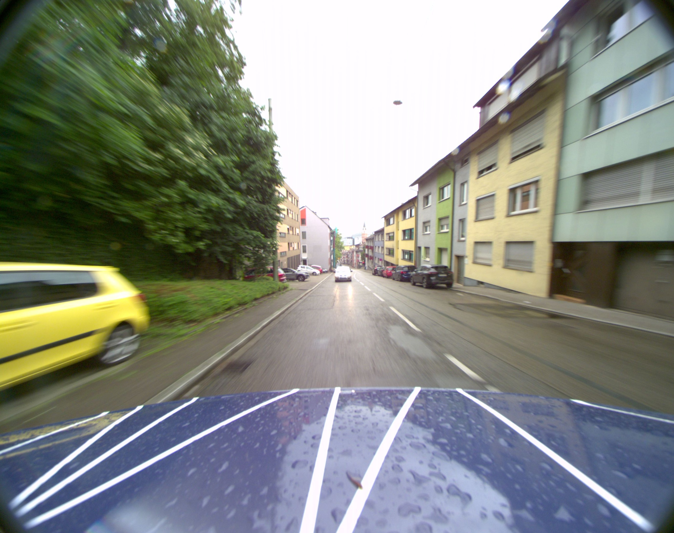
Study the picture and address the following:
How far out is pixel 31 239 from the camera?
490 centimetres

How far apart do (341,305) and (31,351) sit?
8025 millimetres

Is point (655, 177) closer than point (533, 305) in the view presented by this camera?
Yes

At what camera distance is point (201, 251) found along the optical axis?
829 cm

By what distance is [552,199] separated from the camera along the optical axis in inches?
388

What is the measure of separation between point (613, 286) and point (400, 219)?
93.9ft

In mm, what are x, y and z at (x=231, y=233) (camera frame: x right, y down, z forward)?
(-4317, -1425, 9536)

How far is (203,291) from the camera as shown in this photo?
719cm

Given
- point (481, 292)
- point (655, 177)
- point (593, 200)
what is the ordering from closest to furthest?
point (655, 177), point (593, 200), point (481, 292)

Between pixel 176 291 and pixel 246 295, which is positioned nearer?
pixel 176 291

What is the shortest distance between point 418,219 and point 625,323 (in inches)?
841

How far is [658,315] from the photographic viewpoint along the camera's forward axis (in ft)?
22.2

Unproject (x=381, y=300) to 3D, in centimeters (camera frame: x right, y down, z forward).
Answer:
(201, 147, 1118)

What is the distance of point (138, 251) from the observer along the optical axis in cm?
736

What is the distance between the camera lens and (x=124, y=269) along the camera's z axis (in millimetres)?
6911

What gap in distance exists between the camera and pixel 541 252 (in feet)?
34.2

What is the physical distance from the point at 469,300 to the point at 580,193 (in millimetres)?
5654

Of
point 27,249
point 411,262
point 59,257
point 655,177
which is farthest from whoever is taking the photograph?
point 411,262

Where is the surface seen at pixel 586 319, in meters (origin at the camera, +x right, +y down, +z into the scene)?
(7.71, 1.55, 7.35)

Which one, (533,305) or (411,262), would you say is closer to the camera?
(533,305)

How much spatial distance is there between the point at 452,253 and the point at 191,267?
17.7m

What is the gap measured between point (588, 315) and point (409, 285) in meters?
12.1

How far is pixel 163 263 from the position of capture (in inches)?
332
